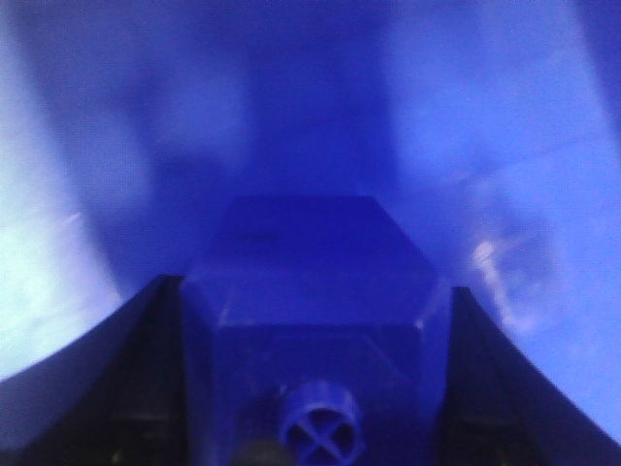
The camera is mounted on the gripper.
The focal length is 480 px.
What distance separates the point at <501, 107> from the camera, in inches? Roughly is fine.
Somewhere near 6 in.
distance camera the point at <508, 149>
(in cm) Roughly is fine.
Somewhere near 15 cm.
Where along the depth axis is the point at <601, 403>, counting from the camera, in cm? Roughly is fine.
16 cm or so.
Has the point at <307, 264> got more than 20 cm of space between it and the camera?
no
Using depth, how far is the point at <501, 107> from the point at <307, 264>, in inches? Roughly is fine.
About 4 in, straight-line.
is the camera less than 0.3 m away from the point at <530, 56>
yes
